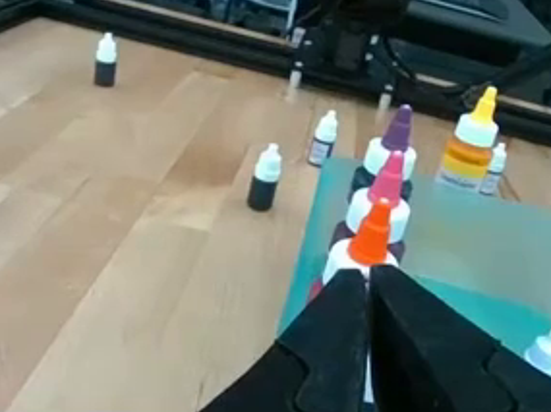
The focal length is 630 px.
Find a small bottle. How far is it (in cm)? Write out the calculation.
Position in the image: (263, 180)
Opposite edges: (257, 210), (274, 143)
Apparent span = sqrt((274 - 257)**2 + (210 - 143)**2) = 69 px
Physical span ~ 5.1 cm
Distance from the camera = focal length * physical span / apparent span = 630 * 5.1 / 69 = 46.6 cm
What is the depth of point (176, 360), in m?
0.311
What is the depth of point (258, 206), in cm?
46.1
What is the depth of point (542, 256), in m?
0.415
